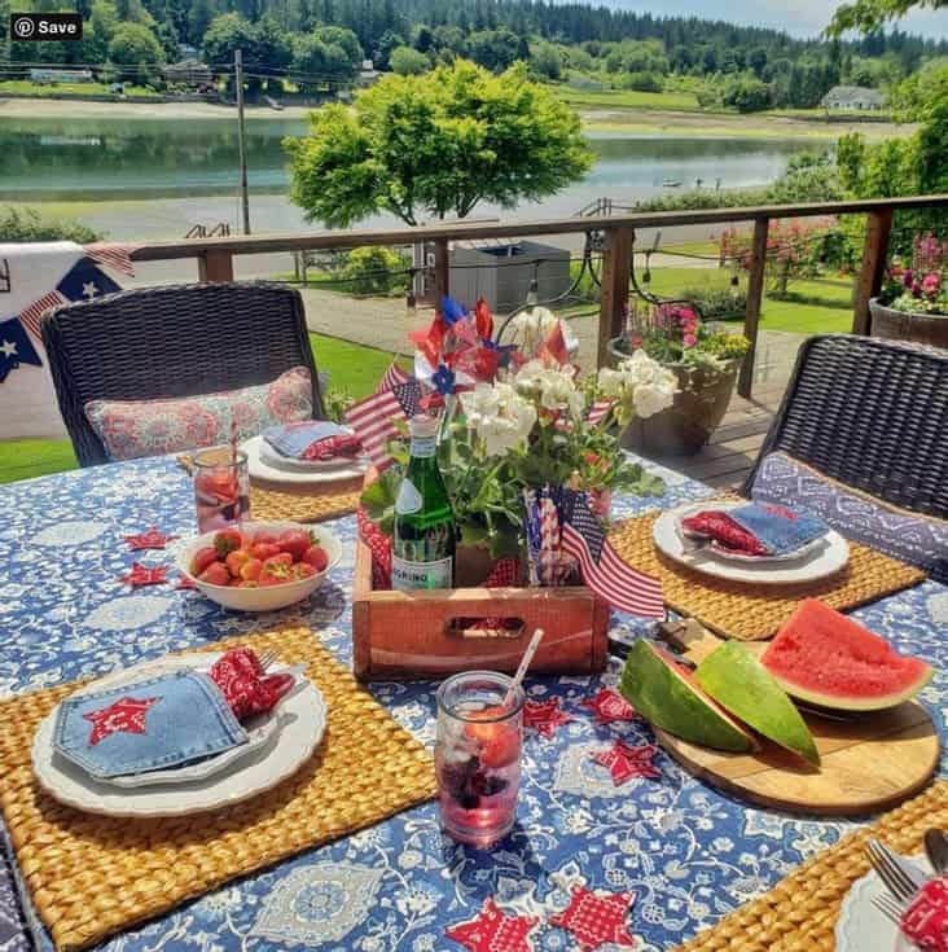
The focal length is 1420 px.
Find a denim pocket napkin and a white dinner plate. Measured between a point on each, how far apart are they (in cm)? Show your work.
Denim pocket napkin: pixel (146, 725), depth ≈ 140.4 cm
White dinner plate: pixel (196, 790), depth ≈ 136.1 cm
Offset in the image plane ≈ 7.9 cm
Depth offset = 140.4 - 136.1 = 4.3 cm
Total distance = √(offset in the image plane² + depth offset²) = √(7.9² + 4.3²) = 9.0 cm
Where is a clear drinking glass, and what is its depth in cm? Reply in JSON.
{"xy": [478, 755], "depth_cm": 132.4}
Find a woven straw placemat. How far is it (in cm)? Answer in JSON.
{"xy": [749, 599], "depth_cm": 181.1}
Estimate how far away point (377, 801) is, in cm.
137.4
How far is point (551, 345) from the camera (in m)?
1.61
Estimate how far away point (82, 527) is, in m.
2.01
